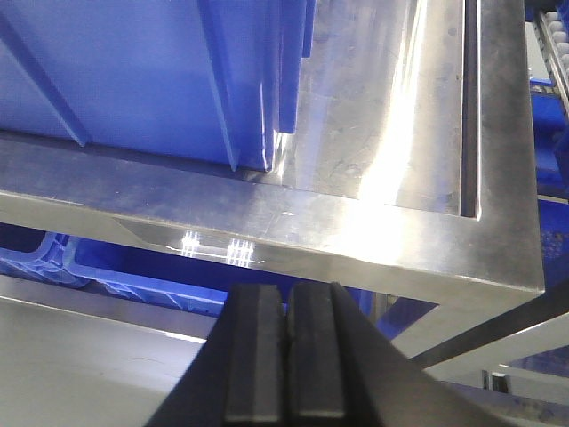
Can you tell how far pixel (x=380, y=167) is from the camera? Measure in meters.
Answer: roughly 0.297 meters
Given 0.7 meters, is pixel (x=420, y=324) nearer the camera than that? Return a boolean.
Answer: true
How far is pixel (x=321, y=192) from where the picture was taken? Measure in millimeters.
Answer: roughly 284 millimeters
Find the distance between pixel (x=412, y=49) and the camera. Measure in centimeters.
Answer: roughly 35.1 centimeters
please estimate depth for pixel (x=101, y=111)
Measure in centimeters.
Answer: roughly 24.9 centimeters
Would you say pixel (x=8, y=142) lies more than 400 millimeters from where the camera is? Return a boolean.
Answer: false
